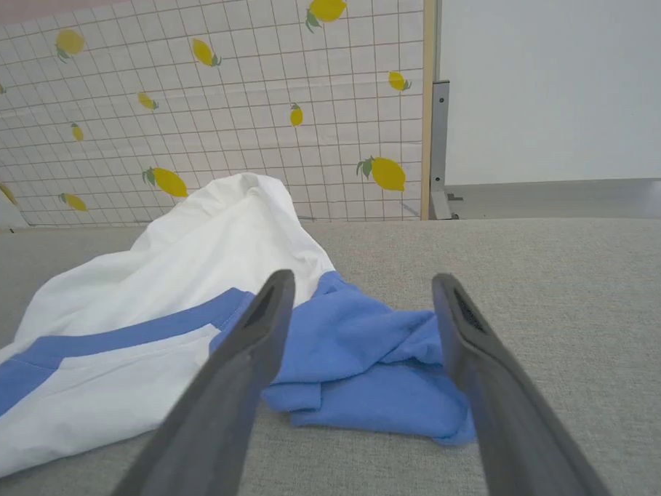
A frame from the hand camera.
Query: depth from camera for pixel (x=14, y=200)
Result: 1.145 metres.
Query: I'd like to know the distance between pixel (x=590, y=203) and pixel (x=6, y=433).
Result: 1.284 metres.
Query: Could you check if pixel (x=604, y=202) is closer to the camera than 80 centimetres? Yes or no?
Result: No.
